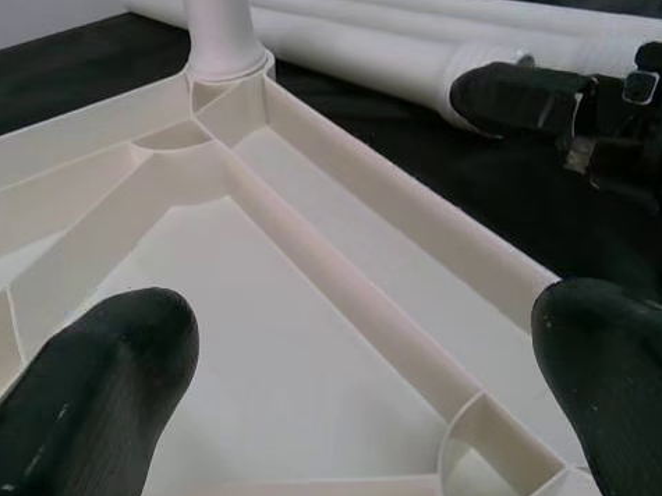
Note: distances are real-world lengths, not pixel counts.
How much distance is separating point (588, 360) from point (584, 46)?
0.276 metres

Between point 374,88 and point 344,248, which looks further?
point 374,88

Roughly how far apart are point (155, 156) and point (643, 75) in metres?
0.219

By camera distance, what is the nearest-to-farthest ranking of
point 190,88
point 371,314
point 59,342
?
point 59,342
point 371,314
point 190,88

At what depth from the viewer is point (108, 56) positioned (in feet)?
1.598

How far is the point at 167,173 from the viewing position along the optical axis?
296mm

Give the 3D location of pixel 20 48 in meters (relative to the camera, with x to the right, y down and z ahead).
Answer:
(-0.280, -0.181, 0.509)

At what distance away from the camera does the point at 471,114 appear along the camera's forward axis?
264mm

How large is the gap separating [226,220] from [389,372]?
0.404ft

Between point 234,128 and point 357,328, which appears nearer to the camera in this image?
point 357,328

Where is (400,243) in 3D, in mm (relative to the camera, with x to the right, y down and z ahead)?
(32, -2, 261)

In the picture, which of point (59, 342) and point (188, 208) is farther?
point (188, 208)

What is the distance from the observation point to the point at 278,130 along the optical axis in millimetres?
329

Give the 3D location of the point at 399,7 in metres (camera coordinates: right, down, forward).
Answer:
(0.049, -0.174, 0.417)

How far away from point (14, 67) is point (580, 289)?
52.1 cm

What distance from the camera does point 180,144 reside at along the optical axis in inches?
12.00

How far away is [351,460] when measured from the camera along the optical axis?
18.8 cm

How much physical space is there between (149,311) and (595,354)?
6.7 cm

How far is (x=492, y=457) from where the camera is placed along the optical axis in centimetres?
17.8

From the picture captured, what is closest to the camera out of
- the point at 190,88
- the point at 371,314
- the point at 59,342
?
the point at 59,342

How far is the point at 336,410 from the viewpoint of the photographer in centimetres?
20.6

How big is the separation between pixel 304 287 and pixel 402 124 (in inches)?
5.92

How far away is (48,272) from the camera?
0.792ft
